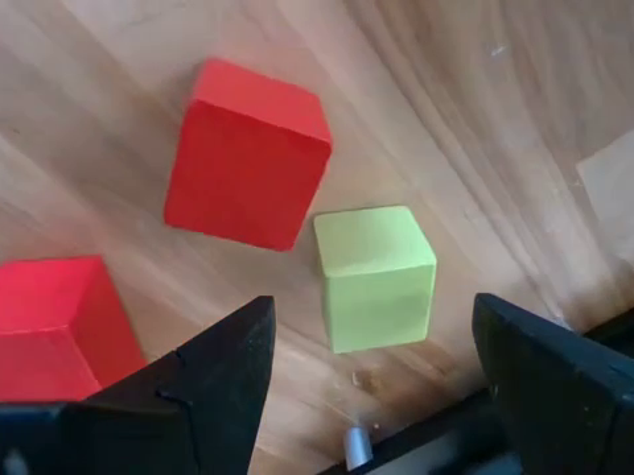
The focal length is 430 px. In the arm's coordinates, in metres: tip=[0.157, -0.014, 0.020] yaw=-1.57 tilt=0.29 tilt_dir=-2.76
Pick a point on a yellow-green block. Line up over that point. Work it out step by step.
Yellow-green block: at (378, 257)
Spot straight below the gripper: (377, 299)
Offset right in the image ≈ 0.000 m
Offset up in the image ≈ 0.010 m
Image right, in the arm's axes = (cos(yaw), sin(yaw)) = (cos(-1.57), sin(-1.57)) = (0.001, -1.000)
Image up, in the arm's axes = (-sin(yaw), cos(yaw)) = (1.000, 0.001)
Move = offset right · image right + offset up · image up = 0.000 · (0.001, -1.000) + 0.010 · (1.000, 0.001) = (0.010, 0.000) m
New position = tip + move = (0.157, -0.014) + (0.010, 0.000) = (0.167, -0.014) m
Length of the move = √(0.010² + 0.000²) = 0.010 m
Lined up before the move (within 0.02 m)? 0.010 < 0.02, so yes
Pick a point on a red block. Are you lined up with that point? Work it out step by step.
Red block: at (255, 147)
Spot straight below the gripper: (377, 299)
Offset right in the image ≈ -0.027 m
Offset up in the image ≈ 0.044 m
Image right, in the arm's axes = (cos(yaw), sin(yaw)) = (cos(-1.57), sin(-1.57)) = (0.001, -1.000)
Image up, in the arm's axes = (-sin(yaw), cos(yaw)) = (1.000, 0.001)
Move = offset right · image right + offset up · image up = -0.027 · (0.001, -1.000) + 0.044 · (1.000, 0.001) = (0.044, 0.027) m
New position = tip + move = (0.157, -0.014) + (0.044, 0.027) = (0.201, 0.013) m
Length of the move = √(0.044² + 0.027²) = 0.052 m
Lined up (within 0.02 m)? 0.052 ≥ 0.02, so no
